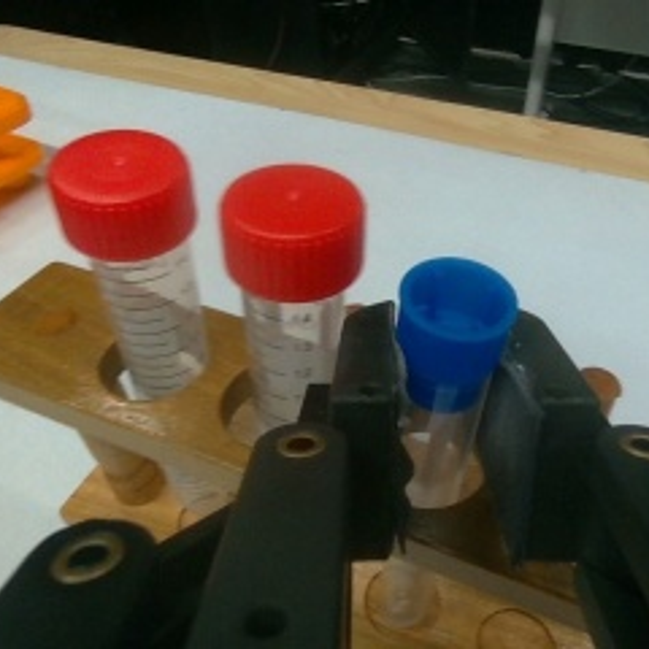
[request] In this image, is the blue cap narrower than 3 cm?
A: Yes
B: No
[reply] A
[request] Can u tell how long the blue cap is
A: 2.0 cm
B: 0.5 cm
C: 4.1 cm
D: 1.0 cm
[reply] A
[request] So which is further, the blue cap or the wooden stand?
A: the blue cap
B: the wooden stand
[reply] B
